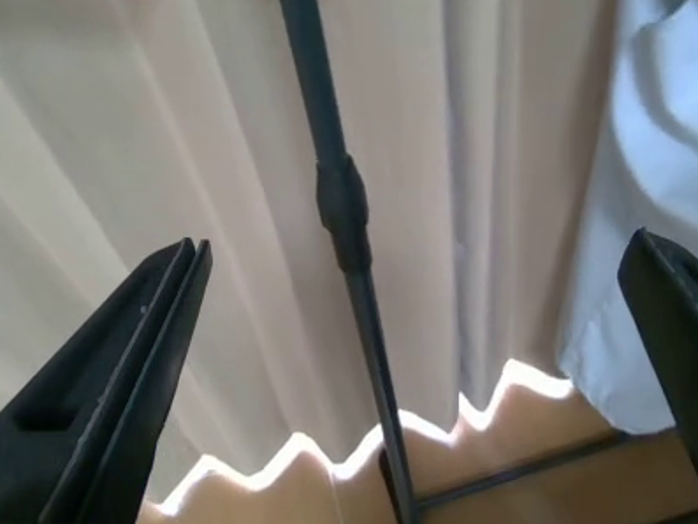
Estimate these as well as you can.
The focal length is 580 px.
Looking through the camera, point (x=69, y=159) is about 22.7 in away.
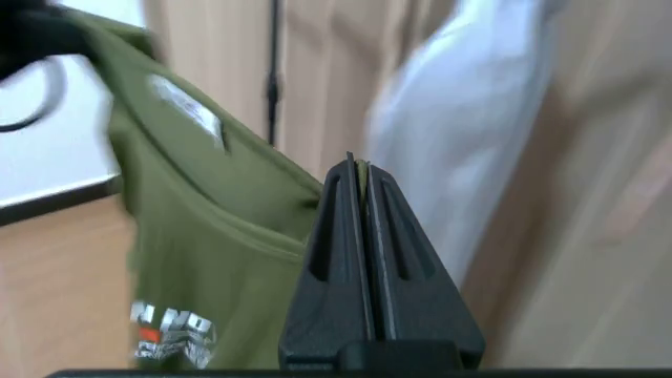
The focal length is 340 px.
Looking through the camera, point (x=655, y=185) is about 19.0 in away.
